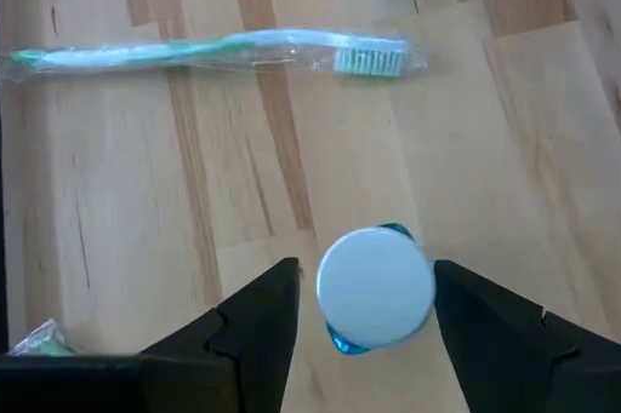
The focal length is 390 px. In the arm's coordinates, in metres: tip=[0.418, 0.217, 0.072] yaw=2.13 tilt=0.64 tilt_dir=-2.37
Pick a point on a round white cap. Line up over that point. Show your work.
Round white cap: pixel (376, 288)
Going straight down, the gripper lands at: (371, 283)
Gap right in the image ~ 0.004 m
Gap up in the image ~ -0.005 m
Image right, in the arm's axes = (cos(yaw), sin(yaw)) = (cos(2.13), sin(2.13)) = (-0.531, 0.848)
Image up, in the arm's axes = (-sin(yaw), cos(yaw)) = (-0.848, -0.531)
Move = gap right * image right + gap up * image up = 0.004 * (-0.531, 0.848) + (-0.005) * (-0.848, -0.531) = (0.002, 0.006) m
Goal = tip + move = (0.418, 0.217) + (0.002, 0.006) = (0.420, 0.223) m
Distance to move = sqrt(0.002**2 + 0.006**2) = 0.006 m
Already lined up (within 0.02 m)? 0.006 < 0.02, so yes
